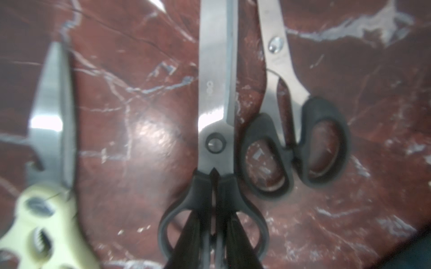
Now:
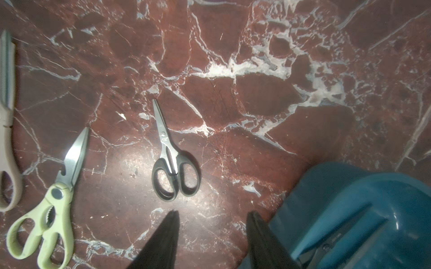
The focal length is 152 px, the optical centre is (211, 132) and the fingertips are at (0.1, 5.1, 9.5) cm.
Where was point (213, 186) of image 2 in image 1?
[364, 162]
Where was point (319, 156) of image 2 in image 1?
out of view
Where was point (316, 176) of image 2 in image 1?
out of view
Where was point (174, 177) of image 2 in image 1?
[294, 153]
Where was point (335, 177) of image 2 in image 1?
out of view
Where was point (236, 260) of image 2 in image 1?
[365, 266]
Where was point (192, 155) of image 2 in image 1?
[331, 99]
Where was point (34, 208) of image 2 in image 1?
[9, 233]
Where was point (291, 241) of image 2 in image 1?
out of view
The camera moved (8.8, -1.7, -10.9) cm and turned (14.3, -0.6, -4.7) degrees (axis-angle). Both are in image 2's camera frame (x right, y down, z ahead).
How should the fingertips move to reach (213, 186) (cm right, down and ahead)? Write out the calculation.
Match in image 1: (364, 162)
Lens distortion: small
Without the rotation = (364, 162) rotated by (-14.3, 0.6, 4.7) degrees = (378, 220)
Parallax in x = 378 − 213 = 165 px
Pixels from centre = 378 − 211 = 167 px
Depth = (focal length × move right − pixels from centre × move ahead) / parallax = (152 × 8.8 − 167 × (-10.9)) / 165 = (1337.6 − (-1820.3)) / 165 = 3157.9 / 165 = 19.1 cm
Right of the camera ≈ 0.2 cm
Down from the camera ≈ 6.4 cm
Offset = (right, down, depth) − fingertips = (0.2, 6.4, 19.1) − (0.1, 5.1, 9.5) = (0.1, 1.3, 9.6) cm
Would closing now pinch that exact spot? no
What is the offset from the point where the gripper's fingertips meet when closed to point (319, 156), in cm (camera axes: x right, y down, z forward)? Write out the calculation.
Match in image 1: out of view, so can't triangulate
Depth ≈ 18.4 cm
Right of the camera ≈ 13.1 cm
Down from the camera ≈ 2.7 cm
Offset = (right, down, depth) − fingertips = (13.1, 2.7, 18.4) − (0.1, 5.1, 9.5) = (13.0, -2.4, 8.9) cm
Would closing now pinch that exact spot? no
